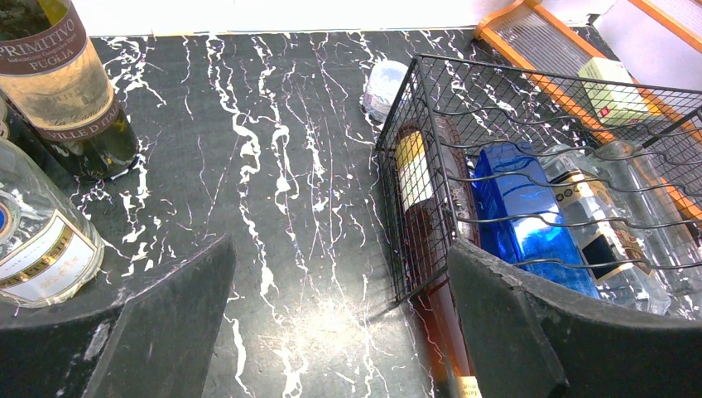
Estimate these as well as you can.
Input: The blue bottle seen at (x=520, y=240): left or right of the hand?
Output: right
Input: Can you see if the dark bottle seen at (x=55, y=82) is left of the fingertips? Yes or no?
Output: yes
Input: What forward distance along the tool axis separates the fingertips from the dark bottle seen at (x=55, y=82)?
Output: 14.6 centimeters
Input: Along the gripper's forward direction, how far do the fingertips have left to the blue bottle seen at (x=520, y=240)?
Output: 11.8 centimeters
